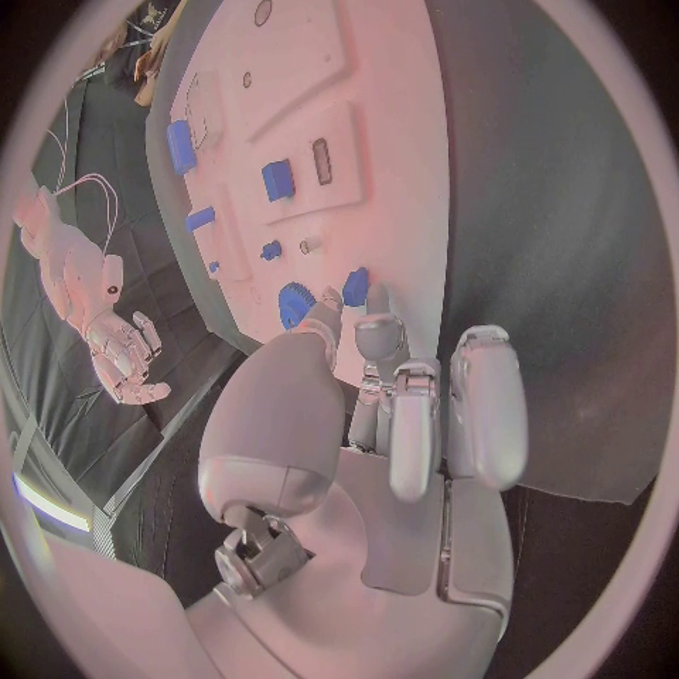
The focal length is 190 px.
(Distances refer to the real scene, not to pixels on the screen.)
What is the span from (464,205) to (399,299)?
0.228 feet

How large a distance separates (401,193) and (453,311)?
0.074 m

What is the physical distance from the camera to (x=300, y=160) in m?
0.113

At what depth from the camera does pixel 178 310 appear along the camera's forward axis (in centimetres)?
90.7

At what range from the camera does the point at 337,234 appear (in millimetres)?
140

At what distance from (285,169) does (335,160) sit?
42mm

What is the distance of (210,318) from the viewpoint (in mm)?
546

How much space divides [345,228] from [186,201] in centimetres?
36.9

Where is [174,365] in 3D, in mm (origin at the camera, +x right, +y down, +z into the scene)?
(-1067, 127, 946)

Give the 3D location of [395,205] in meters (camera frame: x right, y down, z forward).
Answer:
(0.032, -0.067, 0.106)

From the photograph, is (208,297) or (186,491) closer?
(208,297)

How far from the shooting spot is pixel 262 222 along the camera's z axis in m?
0.172

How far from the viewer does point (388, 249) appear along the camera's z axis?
0.408ft

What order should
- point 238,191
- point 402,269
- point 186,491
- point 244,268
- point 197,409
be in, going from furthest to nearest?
point 197,409 > point 186,491 > point 244,268 > point 238,191 > point 402,269

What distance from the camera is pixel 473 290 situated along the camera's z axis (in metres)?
0.108

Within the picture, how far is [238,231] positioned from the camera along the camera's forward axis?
0.206 m

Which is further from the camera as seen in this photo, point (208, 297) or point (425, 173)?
point (208, 297)

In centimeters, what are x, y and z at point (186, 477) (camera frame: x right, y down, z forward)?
(-75.0, 52.4, 65.1)

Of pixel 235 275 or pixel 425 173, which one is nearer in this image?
pixel 425 173

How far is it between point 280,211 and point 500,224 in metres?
0.163

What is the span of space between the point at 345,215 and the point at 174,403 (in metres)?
1.453

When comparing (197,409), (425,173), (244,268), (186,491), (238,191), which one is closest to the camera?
(425,173)

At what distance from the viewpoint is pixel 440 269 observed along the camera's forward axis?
110mm
